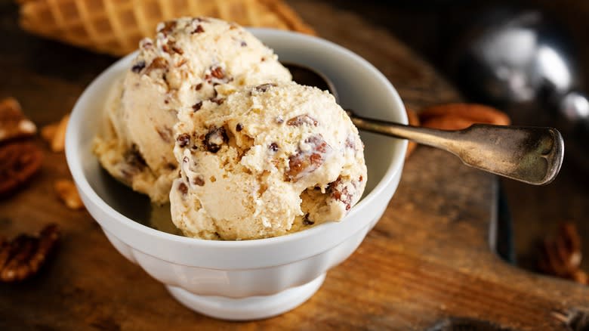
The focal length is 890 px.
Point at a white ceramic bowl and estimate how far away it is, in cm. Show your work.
Pixel: (262, 258)
Edges: (117, 246), (404, 143)
Size in pixels = sqrt((404 - 117)^2 + (246 - 143)^2) = 305 px
Real size ≈ 11.0 cm
Distance from the camera = focal length * real size / size in pixels = 890 * 11.0 / 305 = 32.1 cm
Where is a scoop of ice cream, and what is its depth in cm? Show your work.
Pixel: (265, 164)
Edges: (173, 185), (360, 141)
Size in pixels = sqrt((360 - 173)^2 + (185 - 141)^2) = 192 px
Real size ≈ 6.6 cm
Distance from the camera = focal length * real size / size in pixels = 890 * 6.6 / 192 = 30.6 cm
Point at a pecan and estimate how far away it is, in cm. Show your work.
Pixel: (461, 116)
Edges: (419, 116), (508, 116)
Size in pixels = 508 - 419 = 89 px
Real size ≈ 4.2 cm
Distance from the camera = focal length * real size / size in pixels = 890 * 4.2 / 89 = 42.0 cm
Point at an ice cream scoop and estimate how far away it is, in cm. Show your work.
Pixel: (173, 88)
Edges: (106, 168), (239, 26)
Size in pixels = sqrt((239 - 106)^2 + (168 - 26)^2) = 195 px
Real size ≈ 7.3 cm
Distance from the camera = focal length * real size / size in pixels = 890 * 7.3 / 195 = 33.3 cm
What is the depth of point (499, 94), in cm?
56.5
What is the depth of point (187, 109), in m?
0.312
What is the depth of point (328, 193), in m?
0.304
